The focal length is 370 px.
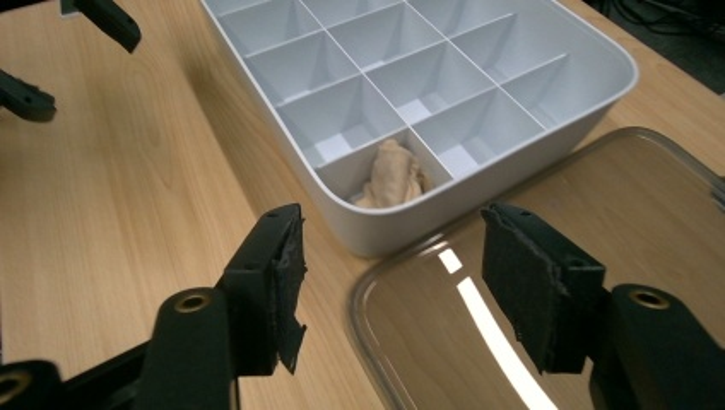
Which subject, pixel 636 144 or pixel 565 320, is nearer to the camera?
pixel 565 320

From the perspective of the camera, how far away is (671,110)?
334mm

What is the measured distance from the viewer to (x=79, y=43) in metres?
0.389

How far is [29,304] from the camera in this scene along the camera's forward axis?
9.86 inches

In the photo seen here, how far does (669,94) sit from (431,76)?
0.228 meters

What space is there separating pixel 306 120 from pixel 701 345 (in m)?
0.263

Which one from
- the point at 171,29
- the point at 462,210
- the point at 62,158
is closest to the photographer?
the point at 462,210

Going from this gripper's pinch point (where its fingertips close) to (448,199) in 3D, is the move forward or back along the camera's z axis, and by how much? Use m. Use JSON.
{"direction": "forward", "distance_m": 0.110}

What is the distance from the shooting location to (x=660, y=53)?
1.350 meters

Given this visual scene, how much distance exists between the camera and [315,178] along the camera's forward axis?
20.2cm

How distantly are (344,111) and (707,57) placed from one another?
66.53 inches

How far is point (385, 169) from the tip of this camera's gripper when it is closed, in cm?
13.7

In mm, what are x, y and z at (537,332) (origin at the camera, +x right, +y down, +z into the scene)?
(36, 26, 75)

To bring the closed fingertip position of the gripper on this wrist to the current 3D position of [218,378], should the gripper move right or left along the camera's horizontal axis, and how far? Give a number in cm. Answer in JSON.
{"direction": "left", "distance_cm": 2.8}

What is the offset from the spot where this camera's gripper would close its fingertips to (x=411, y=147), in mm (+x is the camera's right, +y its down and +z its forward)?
(25, -46, 146)

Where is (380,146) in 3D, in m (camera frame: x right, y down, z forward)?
(0.012, -0.039, 0.249)

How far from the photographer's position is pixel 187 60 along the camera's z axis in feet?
1.219

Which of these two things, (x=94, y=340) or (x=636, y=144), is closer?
(x=94, y=340)

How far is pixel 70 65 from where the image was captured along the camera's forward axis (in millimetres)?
370

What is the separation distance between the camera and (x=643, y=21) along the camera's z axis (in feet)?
4.658

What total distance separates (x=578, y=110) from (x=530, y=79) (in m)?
0.050

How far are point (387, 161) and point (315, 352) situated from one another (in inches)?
5.15

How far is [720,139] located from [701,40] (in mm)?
1542

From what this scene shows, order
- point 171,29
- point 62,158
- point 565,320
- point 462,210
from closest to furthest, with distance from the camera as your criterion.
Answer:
point 565,320, point 462,210, point 62,158, point 171,29

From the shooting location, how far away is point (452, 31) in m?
0.382

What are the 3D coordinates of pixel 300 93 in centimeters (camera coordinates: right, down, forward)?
(-5.7, -10.3, 34.2)

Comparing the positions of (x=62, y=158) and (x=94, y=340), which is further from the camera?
(x=62, y=158)
